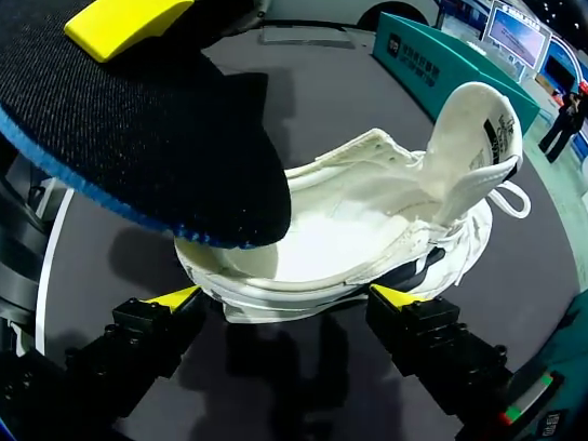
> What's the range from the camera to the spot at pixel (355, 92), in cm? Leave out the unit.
35.9
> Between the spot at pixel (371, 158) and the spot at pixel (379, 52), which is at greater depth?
spot at pixel (379, 52)
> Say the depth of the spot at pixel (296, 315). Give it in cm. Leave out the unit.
16.9
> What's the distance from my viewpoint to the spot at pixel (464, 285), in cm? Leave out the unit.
19.2
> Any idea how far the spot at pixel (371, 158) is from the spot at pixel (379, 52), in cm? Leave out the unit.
53.5
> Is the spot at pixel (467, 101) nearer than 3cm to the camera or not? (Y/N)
N.
